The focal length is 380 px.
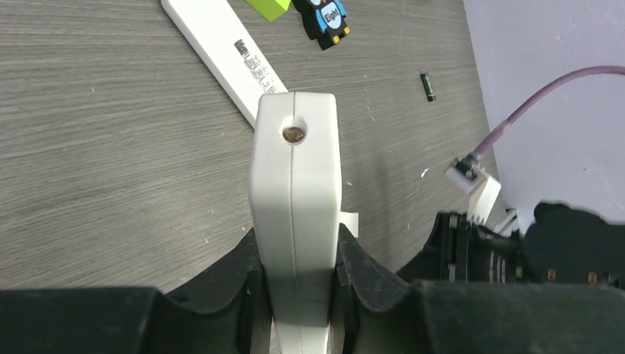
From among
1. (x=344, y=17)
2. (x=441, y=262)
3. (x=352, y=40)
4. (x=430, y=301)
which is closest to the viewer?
(x=430, y=301)

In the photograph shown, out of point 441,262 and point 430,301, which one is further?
point 441,262

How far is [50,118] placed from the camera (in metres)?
0.219

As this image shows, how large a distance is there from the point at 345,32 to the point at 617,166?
54.8cm

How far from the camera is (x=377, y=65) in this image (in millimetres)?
475

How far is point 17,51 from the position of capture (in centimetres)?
21.2

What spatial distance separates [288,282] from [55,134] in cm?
19.6

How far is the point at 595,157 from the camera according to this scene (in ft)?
2.143

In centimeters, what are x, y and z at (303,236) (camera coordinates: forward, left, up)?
(8.7, 0.2, -1.4)

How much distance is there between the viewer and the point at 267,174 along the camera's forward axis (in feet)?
0.254

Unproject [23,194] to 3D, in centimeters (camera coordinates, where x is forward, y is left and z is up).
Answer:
(20.5, 16.1, -1.0)

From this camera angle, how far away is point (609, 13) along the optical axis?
0.599 m

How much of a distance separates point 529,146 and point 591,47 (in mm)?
186

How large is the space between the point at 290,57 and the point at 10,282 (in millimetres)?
282

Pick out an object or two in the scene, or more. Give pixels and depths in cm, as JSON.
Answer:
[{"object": "smooth white rectangular remote", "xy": [295, 181], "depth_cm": 7.7}]

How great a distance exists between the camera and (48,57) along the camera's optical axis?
222mm

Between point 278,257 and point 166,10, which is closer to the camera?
point 278,257

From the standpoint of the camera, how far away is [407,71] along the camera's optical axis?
0.529 m
